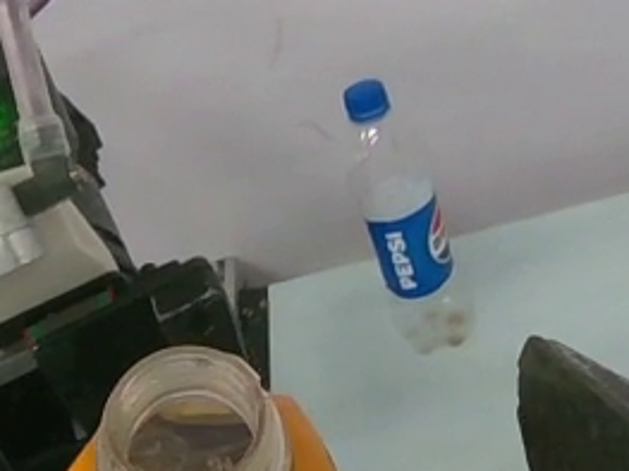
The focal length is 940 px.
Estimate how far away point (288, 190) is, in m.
0.92
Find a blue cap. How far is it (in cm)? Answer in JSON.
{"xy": [369, 101], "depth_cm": 65.4}
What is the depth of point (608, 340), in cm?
72.1
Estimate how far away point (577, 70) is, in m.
0.85
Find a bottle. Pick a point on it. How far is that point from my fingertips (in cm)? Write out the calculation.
Where the fingertips would meet: pixel (251, 356), depth ≈ 14.9 cm
Bottle: pixel (388, 178), depth ≈ 67.7 cm
Forward = object depth - fingertip depth = 67.7 - 14.9 = 52.8 cm
Right of the fingertips ≈ 9.5 cm
Down from the fingertips ≈ -6.9 cm
Total distance = sqrt(forward^2 + right^2 + down^2) = sqrt(52.8^2 + 9.5^2 + (-6.9)^2) = 54.1 cm
